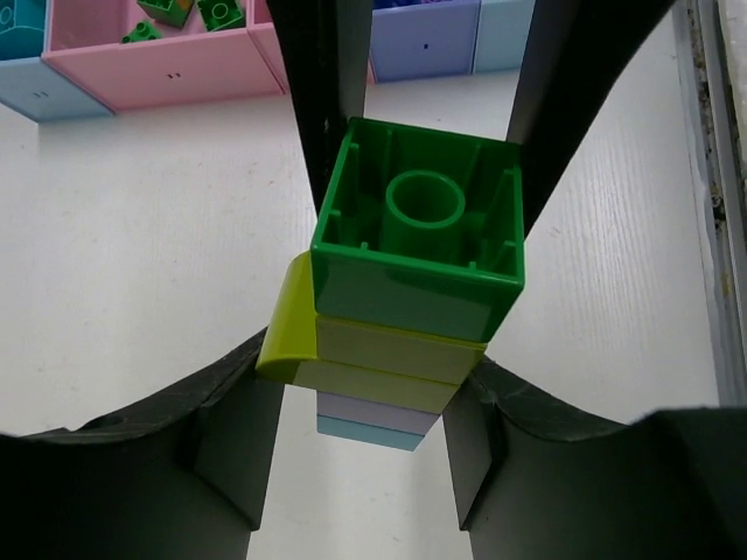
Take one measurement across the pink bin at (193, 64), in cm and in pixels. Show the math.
Actual span ≈ 15.0 cm
Edge pixels: (42, 56), (262, 56)
Span in the image = 262 − 42 = 220 px
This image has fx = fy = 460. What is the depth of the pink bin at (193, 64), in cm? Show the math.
Depth = focal length × actual span ÷ span in the image = 460 × 15.0 ÷ 220 = 31.4 cm
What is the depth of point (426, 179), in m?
0.083
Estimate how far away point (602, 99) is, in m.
0.069
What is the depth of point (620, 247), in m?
0.319
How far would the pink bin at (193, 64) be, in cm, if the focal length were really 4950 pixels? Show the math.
Depth = focal length × actual span ÷ span in the image = 4950 × 15.0 ÷ 220 = 337.5 cm
